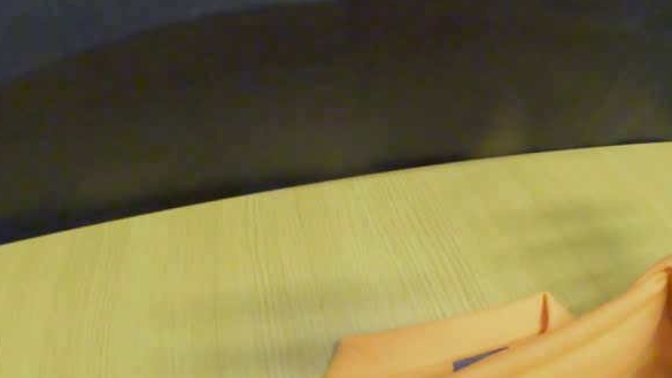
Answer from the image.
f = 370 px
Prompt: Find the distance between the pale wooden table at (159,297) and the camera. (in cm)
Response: About 26.9 centimetres

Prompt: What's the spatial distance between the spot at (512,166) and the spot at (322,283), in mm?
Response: About 286 millimetres

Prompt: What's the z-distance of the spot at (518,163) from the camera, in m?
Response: About 0.415 metres

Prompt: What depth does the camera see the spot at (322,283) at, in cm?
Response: About 28.4 centimetres

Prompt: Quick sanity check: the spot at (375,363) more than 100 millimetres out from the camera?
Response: Yes

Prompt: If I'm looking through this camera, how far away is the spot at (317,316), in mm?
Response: About 258 millimetres

